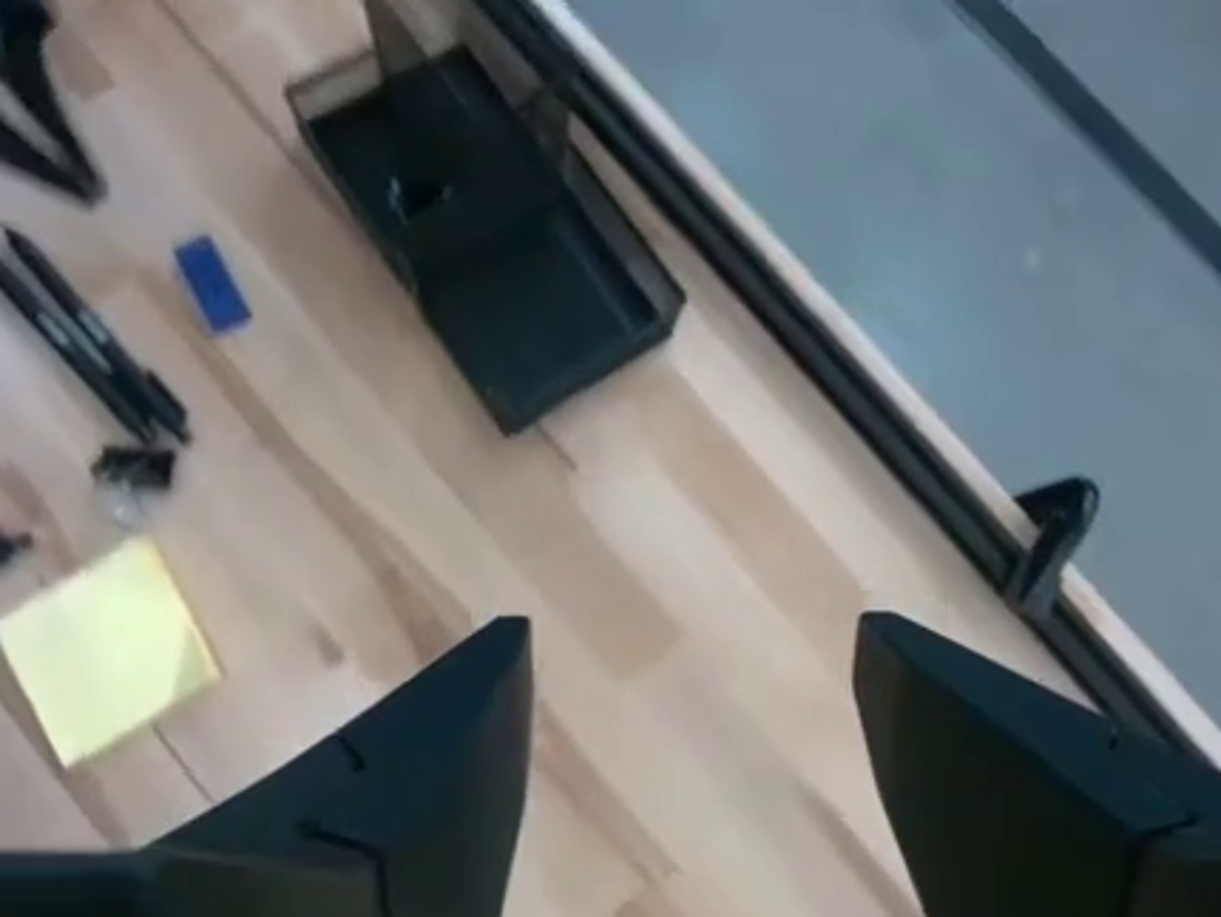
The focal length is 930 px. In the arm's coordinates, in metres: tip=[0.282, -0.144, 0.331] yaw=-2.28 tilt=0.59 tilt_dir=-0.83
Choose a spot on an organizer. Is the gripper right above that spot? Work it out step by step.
Organizer: pixel (489, 231)
Going straight down, the gripper lands at: (594, 712)
Error right in the picture ~ -0.057 m
Error up in the picture ~ 0.241 m
Picture right, in the arm's axes = (cos(yaw), sin(yaw)) = (cos(-2.28), sin(-2.28)) = (-0.651, -0.759)
Picture up, in the arm's axes = (-sin(yaw), cos(yaw)) = (0.759, -0.651)
Move = error right * picture right + error up * picture up = -0.057 * (-0.651, -0.759) + 0.241 * (0.759, -0.651) = (0.220, -0.114) m
Target = tip + move = (0.282, -0.144) + (0.220, -0.114) = (0.502, -0.258) m
Distance to move = sqrt(0.220**2 + (-0.114)**2) = 0.248 m
Lined up (within 0.02 m)? 0.248 >= 0.02, so no
